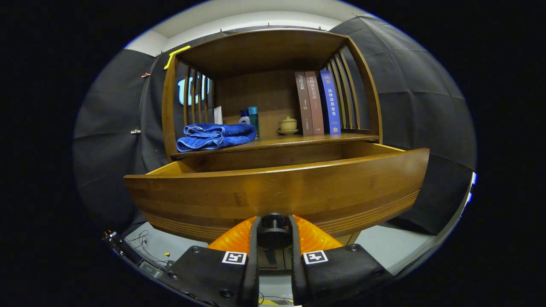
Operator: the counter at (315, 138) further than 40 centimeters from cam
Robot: Nope
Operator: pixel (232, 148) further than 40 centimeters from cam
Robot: Nope
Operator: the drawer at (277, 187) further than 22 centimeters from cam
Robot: Nope
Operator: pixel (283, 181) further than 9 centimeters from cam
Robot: Yep
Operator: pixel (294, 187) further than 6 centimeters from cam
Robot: Yep
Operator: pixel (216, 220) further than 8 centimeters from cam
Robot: Yep
